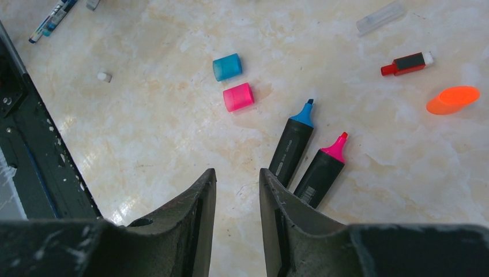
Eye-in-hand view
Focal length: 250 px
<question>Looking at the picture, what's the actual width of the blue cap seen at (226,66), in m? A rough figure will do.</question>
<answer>0.03 m</answer>
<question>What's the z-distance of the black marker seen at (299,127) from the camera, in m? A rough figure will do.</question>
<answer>0.25 m</answer>
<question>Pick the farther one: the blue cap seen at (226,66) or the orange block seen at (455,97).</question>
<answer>the blue cap</answer>
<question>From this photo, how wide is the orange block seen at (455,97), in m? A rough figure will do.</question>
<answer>0.02 m</answer>
